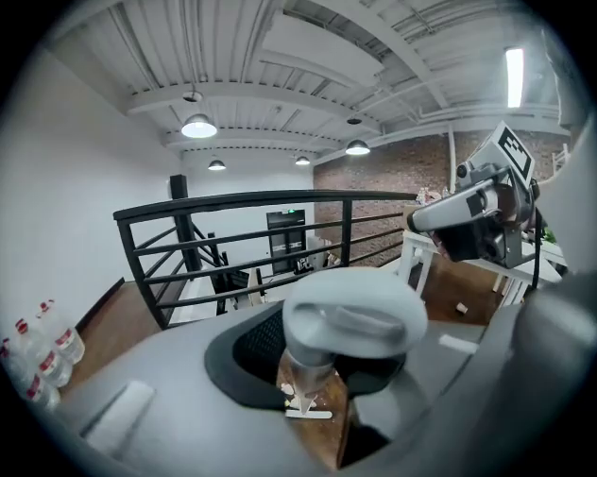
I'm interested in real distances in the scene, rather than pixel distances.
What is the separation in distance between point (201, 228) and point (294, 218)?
3915 millimetres

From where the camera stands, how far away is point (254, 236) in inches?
30.30

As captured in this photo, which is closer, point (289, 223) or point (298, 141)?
point (298, 141)

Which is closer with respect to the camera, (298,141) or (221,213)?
(298,141)

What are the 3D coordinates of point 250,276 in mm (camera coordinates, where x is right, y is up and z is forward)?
(-1363, -1088, 3909)

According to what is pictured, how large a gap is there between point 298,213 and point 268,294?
374.2 centimetres

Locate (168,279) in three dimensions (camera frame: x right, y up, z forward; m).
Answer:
(-0.730, -0.233, 0.625)

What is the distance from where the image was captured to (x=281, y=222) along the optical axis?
6332 mm

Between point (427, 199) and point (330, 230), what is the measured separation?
15.995 ft

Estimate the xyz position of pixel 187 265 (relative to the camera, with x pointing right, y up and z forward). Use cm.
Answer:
(-122.3, -30.9, 133.2)

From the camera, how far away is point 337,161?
15.998 feet

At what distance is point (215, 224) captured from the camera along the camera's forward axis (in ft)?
16.198

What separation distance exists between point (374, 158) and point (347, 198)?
3710mm

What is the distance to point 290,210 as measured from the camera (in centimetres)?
636.7

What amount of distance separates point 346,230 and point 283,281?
1.928 feet

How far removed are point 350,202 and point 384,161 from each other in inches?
136.99

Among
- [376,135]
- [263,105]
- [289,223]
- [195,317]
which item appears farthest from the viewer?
[289,223]

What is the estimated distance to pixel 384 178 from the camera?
3.380 metres

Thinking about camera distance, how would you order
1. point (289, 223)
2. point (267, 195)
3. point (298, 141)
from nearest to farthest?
point (267, 195) → point (298, 141) → point (289, 223)

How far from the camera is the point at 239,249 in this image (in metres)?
5.552

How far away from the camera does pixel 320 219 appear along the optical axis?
6.512 meters

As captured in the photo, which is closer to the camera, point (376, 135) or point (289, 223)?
point (376, 135)

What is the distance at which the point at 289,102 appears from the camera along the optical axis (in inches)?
74.97
